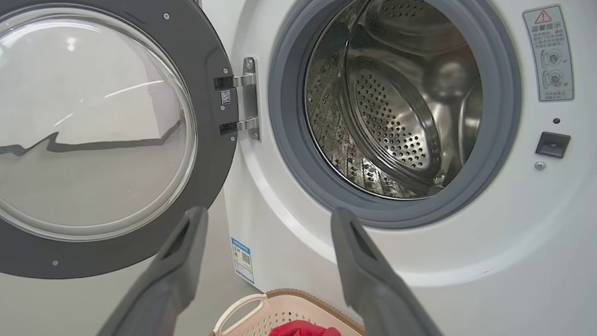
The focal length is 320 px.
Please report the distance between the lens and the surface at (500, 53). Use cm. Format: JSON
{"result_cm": 31.4}
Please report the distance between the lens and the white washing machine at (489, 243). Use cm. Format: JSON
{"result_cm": 38.5}
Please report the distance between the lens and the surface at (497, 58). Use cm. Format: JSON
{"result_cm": 31.6}
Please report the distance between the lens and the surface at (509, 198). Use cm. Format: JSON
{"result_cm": 35.9}
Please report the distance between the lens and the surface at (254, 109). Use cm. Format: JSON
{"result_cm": 54.5}
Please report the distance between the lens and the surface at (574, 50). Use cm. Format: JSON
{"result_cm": 28.3}
